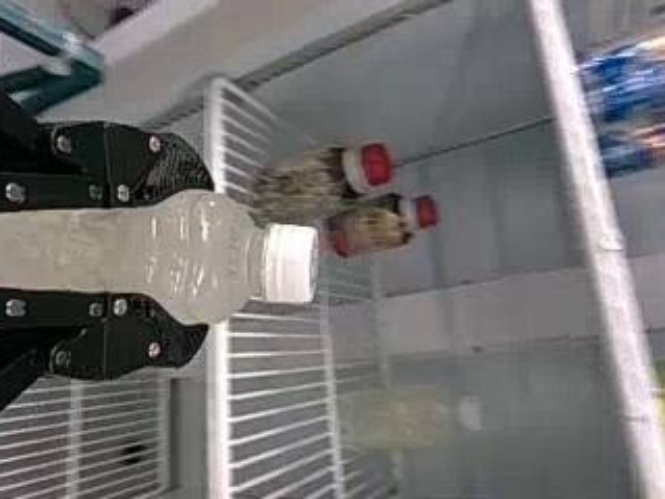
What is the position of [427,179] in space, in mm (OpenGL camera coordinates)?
(142, 104, -667)

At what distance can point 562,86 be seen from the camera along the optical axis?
261 mm

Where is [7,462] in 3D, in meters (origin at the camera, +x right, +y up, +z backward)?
(-0.431, -0.283, -0.616)

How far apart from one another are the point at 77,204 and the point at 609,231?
245 mm

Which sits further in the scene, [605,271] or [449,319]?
[449,319]

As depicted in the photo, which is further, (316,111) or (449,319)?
(449,319)

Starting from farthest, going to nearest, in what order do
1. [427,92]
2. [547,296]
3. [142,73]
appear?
[547,296] > [427,92] > [142,73]

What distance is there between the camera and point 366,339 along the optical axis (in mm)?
655

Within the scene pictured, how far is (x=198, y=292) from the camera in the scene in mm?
151

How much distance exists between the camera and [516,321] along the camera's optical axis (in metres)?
0.563

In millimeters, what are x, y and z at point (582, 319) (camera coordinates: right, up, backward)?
(299, -83, -524)

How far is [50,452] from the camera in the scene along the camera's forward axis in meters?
0.658

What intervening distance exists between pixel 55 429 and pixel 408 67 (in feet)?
2.260

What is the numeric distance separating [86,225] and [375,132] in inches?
18.67

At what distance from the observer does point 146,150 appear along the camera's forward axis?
14.4 cm

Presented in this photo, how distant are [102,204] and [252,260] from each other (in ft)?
0.169

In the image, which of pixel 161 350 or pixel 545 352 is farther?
pixel 545 352

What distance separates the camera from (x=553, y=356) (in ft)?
1.809

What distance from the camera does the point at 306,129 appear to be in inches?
21.32

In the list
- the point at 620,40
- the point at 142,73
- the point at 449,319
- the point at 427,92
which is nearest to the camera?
the point at 620,40

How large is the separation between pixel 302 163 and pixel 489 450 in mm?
435

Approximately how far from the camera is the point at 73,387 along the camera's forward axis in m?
0.701

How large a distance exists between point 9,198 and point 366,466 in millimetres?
611
